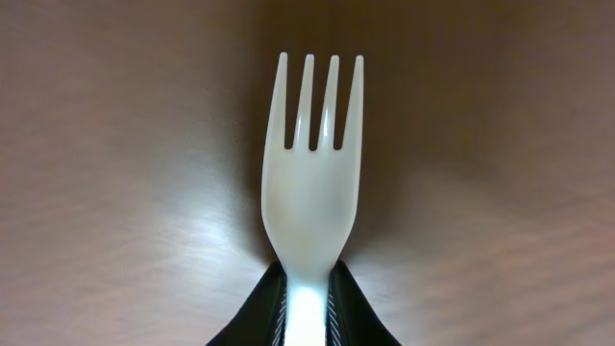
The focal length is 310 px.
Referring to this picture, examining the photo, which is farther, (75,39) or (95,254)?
(95,254)

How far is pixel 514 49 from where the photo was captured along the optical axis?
0.077 m

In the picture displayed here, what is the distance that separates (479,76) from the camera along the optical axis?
80 mm

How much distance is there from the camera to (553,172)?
8.7 cm

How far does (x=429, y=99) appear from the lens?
82 millimetres

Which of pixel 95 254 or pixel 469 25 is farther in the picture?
pixel 95 254

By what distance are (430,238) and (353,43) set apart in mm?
61

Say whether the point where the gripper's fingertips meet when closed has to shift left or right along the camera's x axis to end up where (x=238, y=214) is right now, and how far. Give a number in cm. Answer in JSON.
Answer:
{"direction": "left", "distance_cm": 2.0}

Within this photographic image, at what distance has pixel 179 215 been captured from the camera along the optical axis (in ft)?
0.314

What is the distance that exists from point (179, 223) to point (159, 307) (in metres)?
0.034

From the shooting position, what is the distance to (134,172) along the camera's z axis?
0.092m

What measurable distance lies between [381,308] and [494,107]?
0.232 feet

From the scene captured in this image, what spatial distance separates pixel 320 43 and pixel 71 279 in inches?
4.38

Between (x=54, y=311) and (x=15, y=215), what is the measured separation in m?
0.038

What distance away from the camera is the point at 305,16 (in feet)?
0.253

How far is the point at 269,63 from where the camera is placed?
0.081 metres

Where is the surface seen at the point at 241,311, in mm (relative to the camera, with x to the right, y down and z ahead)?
(-14, 31, 68)

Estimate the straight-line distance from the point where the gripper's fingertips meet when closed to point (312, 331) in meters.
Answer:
0.016

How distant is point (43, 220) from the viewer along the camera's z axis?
98mm

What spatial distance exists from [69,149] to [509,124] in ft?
0.408

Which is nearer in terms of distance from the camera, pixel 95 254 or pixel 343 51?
pixel 343 51

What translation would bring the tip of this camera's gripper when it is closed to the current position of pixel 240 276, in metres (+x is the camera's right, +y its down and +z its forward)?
(-0.021, -0.001, 0.007)

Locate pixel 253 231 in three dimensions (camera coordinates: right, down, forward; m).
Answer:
(-0.016, 0.018, 0.096)

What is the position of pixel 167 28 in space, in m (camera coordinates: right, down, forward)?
(-0.035, -0.037, 0.079)

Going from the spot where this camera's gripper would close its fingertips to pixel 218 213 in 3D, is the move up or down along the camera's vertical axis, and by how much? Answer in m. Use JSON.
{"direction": "up", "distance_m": 0.022}
